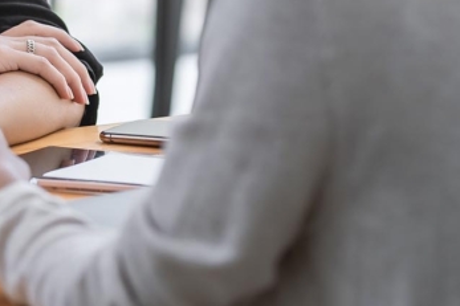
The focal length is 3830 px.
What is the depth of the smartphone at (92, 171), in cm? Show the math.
Edges: (20, 155), (161, 165)
Actual size across the line of sight ≈ 10.2 cm
Size in the image = √((161 - 20)² + (165 - 155)²) = 141 px
Distance from the camera = focal length × actual size / size in the image = 3830 × 10.2 / 141 = 277.1 cm
